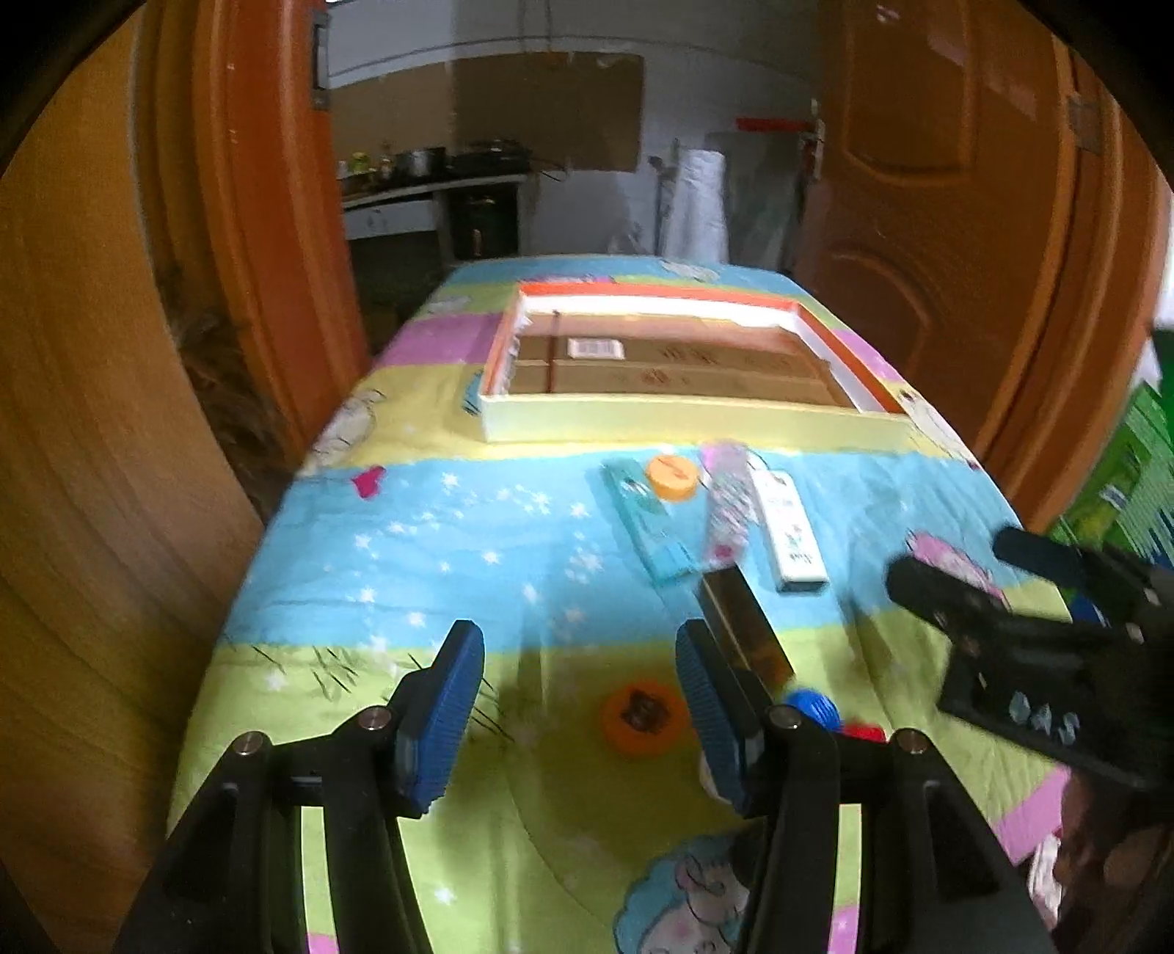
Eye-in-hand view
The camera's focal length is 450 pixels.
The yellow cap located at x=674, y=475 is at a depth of 24.2 cm.
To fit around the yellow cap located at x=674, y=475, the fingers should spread 2.8 cm.
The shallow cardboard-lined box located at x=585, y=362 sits 33.2 cm from the camera.
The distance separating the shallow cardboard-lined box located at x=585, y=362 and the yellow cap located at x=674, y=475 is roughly 13.9 cm.
